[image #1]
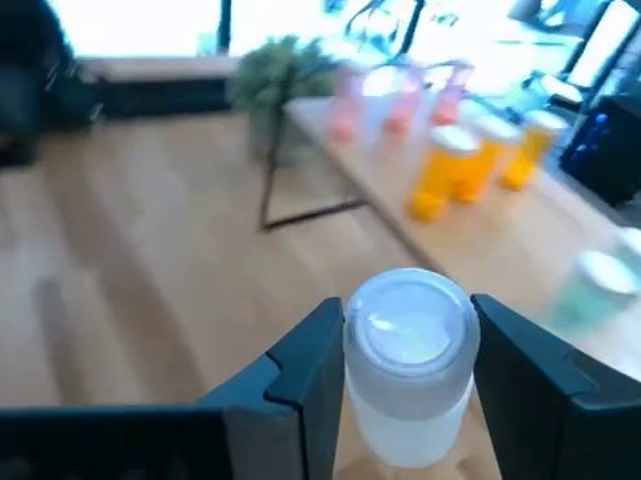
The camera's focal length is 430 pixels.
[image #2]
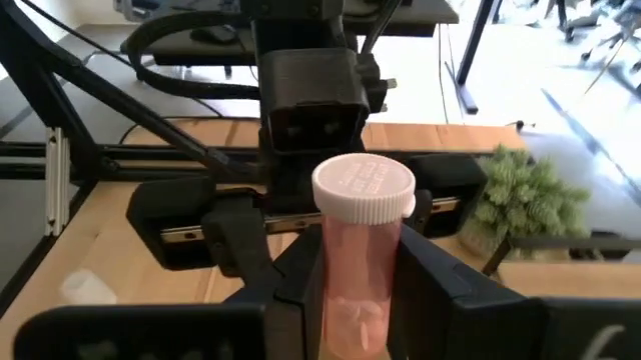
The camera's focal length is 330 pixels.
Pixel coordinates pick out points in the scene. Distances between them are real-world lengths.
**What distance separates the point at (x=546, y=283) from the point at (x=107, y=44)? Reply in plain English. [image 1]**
About 69.7 centimetres.

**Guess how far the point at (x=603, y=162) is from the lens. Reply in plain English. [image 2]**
Approximately 193.4 centimetres.

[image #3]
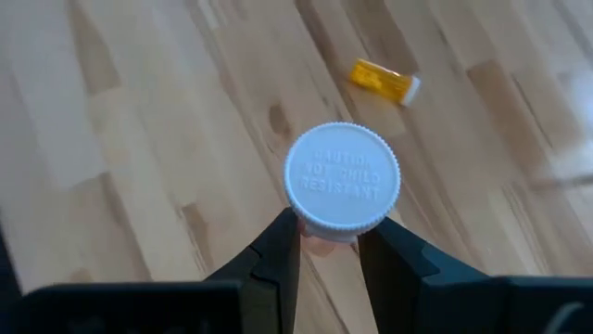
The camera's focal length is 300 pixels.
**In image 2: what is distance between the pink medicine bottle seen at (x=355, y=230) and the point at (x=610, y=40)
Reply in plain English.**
~404.6 centimetres

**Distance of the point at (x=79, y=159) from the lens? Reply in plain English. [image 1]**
The depth is 48.7 centimetres.

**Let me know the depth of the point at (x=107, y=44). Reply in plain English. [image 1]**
Maybe 67.8 centimetres.

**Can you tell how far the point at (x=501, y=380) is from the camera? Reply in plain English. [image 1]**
Close to 7.7 centimetres.

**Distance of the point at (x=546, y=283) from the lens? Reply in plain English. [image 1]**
Approximately 27.1 centimetres.

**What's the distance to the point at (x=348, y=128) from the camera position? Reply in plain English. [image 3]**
Roughly 7.4 centimetres from the viewpoint.

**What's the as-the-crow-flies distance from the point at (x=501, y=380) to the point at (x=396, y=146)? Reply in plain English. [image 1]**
Somewhere around 29.9 centimetres.

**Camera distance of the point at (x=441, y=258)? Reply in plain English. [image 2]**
Roughly 7.7 centimetres from the viewpoint.

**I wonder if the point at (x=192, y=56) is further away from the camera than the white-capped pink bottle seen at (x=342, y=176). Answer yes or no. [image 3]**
Yes.

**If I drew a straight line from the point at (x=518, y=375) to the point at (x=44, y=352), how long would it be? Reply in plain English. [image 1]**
About 35.3 centimetres apart.

